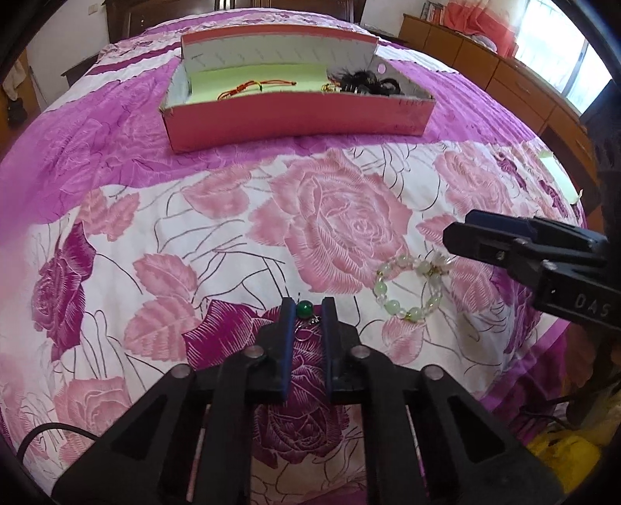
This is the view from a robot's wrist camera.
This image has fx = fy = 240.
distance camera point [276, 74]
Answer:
258 millimetres.
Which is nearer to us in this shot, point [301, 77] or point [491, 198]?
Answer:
Point [491, 198].
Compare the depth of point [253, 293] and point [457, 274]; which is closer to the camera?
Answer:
Point [253, 293].
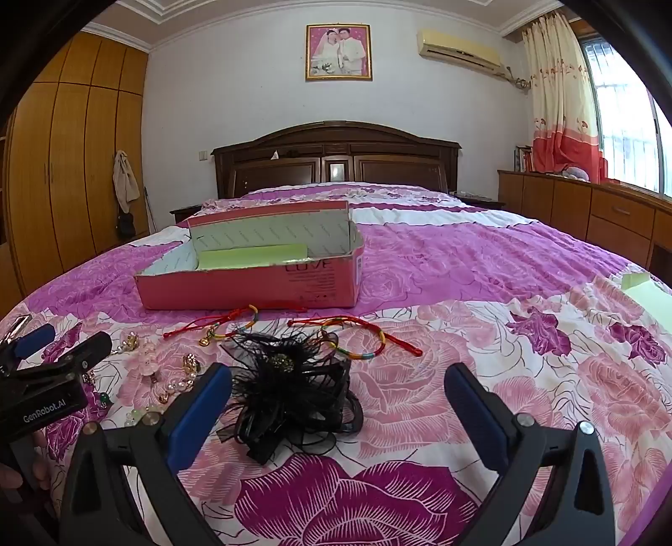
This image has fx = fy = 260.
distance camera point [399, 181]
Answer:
1807 millimetres.
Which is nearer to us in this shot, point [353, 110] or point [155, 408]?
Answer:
Point [155, 408].
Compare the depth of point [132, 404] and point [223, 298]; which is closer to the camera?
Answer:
Point [132, 404].
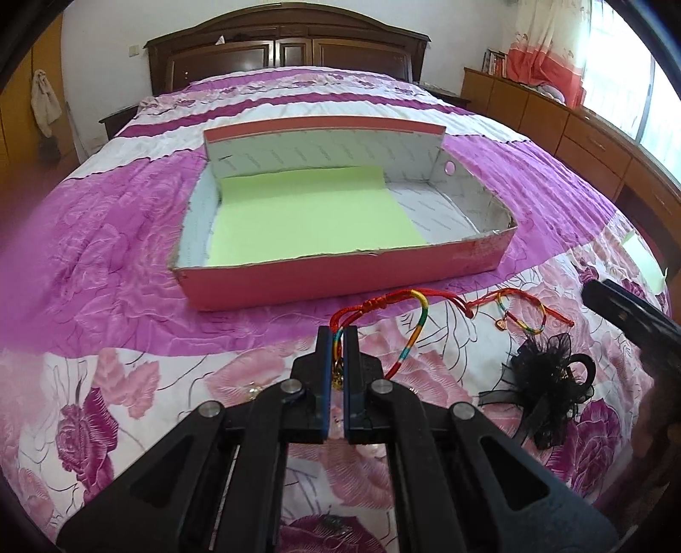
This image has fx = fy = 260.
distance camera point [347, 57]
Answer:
1336 millimetres.
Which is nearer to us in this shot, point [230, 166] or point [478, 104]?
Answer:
Point [230, 166].
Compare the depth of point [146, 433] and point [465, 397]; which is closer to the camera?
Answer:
Point [146, 433].
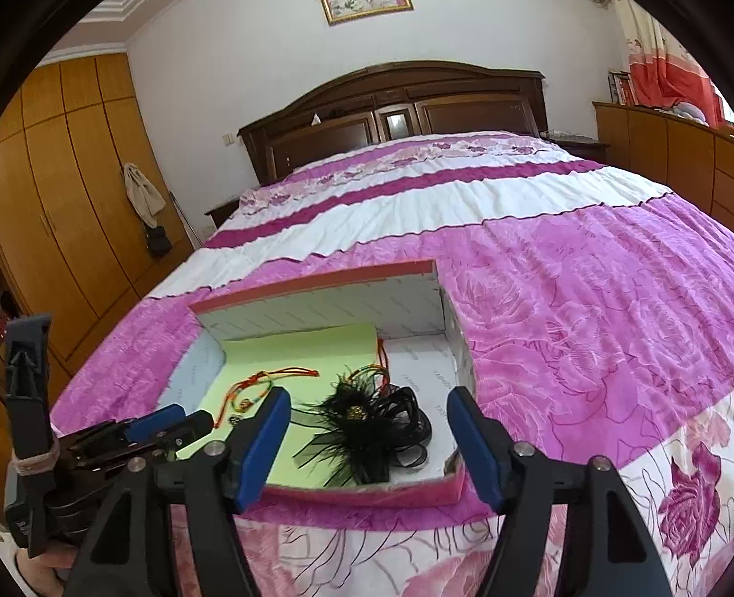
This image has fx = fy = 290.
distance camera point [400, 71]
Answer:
1378 millimetres.
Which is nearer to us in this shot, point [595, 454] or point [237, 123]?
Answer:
Point [595, 454].
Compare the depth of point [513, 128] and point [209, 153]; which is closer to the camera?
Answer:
Point [513, 128].
